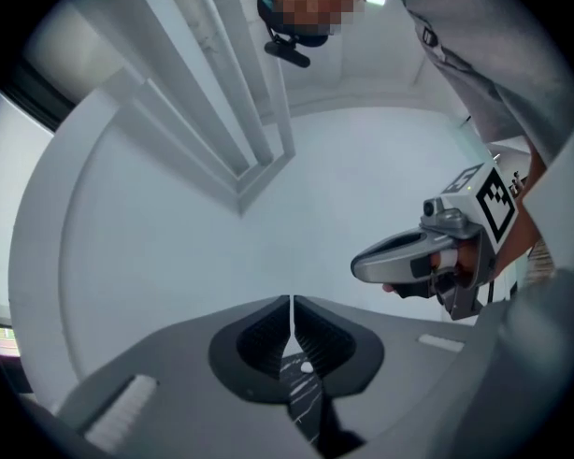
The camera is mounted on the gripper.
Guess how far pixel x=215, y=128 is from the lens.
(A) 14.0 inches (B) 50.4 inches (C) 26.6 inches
(C) 26.6 inches
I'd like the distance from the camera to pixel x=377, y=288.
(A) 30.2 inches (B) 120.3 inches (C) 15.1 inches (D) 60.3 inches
(A) 30.2 inches
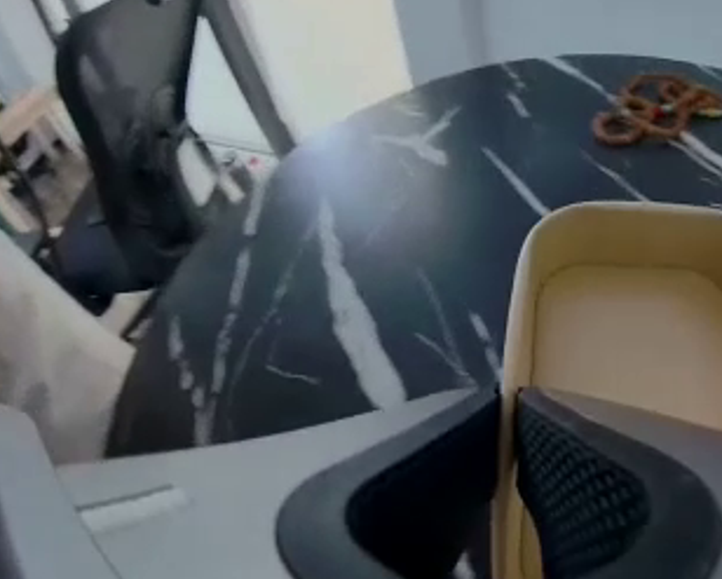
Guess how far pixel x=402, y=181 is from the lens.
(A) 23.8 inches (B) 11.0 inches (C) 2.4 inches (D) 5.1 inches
(B) 11.0 inches
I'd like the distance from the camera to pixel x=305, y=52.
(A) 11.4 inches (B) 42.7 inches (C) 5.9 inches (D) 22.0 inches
(B) 42.7 inches
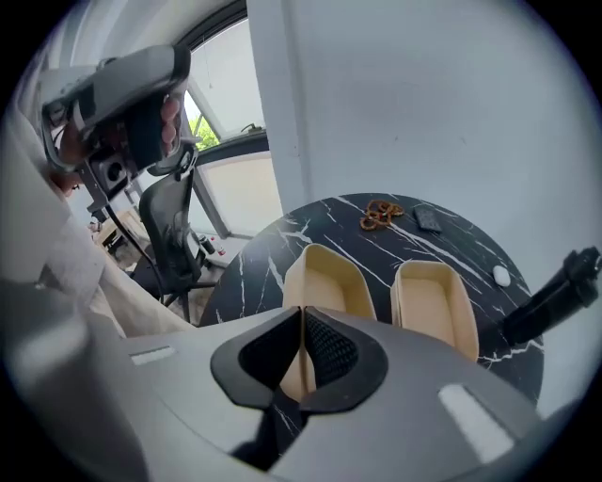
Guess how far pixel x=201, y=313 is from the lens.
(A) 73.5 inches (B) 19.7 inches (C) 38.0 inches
(C) 38.0 inches
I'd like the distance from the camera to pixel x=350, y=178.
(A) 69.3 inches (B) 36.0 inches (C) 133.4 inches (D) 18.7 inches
(D) 18.7 inches
